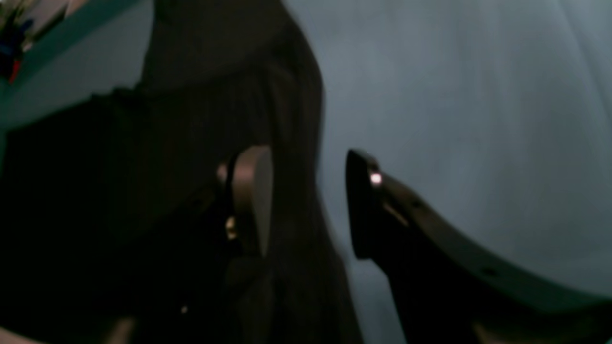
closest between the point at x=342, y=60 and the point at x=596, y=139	the point at x=596, y=139
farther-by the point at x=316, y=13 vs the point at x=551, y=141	99 millimetres
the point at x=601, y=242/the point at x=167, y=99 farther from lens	the point at x=167, y=99
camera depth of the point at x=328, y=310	207 millimetres
